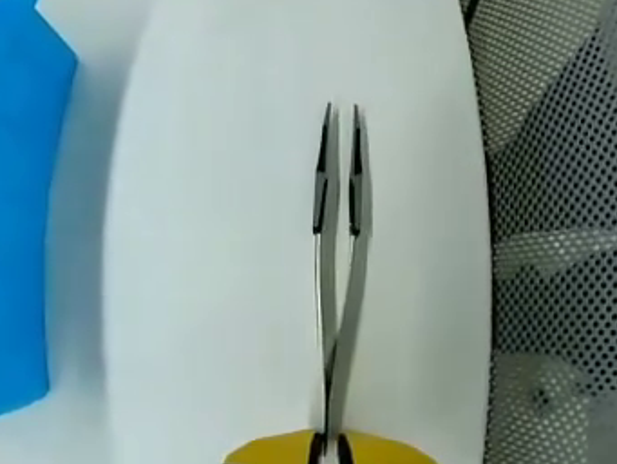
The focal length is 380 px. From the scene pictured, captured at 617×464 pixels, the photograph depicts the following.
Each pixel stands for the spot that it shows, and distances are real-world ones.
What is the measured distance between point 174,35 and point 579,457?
0.780 feet

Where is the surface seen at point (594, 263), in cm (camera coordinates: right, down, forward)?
(10.4, 1.1, 11.1)

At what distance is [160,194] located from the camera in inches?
5.27

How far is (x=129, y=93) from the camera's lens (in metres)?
0.141

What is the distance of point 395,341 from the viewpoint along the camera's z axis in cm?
12.4

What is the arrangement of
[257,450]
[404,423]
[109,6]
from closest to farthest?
[257,450], [404,423], [109,6]

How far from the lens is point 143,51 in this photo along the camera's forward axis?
144 mm

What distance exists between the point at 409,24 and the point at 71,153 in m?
0.153

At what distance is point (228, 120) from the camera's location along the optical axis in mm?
137

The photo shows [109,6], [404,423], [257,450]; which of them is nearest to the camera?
[257,450]

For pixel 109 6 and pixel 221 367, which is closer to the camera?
pixel 221 367

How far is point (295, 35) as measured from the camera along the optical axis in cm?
14.2

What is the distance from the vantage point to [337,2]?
0.144m

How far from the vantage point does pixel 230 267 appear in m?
0.129

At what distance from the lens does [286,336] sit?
0.411 ft

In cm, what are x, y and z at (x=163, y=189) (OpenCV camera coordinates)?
(-5.4, -1.6, 13.4)

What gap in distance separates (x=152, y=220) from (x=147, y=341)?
0.145ft

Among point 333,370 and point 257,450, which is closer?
point 257,450

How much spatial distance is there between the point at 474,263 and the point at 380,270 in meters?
0.035

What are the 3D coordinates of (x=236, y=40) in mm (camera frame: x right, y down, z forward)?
(-31, -79, 142)

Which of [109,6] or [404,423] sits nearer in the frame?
[404,423]

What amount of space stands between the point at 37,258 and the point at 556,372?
0.683 feet

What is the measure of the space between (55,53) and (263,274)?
132 millimetres
